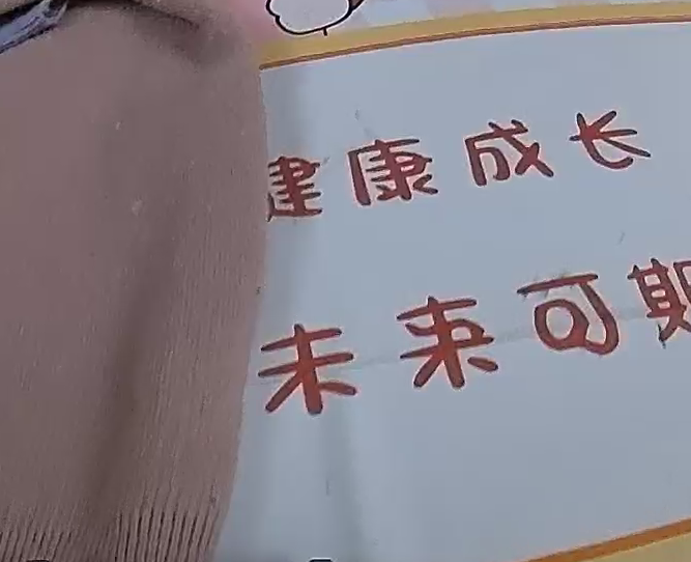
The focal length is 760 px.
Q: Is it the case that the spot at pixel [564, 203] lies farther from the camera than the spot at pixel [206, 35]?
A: No.
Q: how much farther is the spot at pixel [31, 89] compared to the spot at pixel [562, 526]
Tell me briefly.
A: By about 9.2 cm.
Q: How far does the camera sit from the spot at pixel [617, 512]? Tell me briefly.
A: About 17.1 cm from the camera.
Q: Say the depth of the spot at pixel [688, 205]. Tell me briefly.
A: Close to 22.8 cm.
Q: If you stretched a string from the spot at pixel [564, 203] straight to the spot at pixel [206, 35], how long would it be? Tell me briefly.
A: 13.7 cm
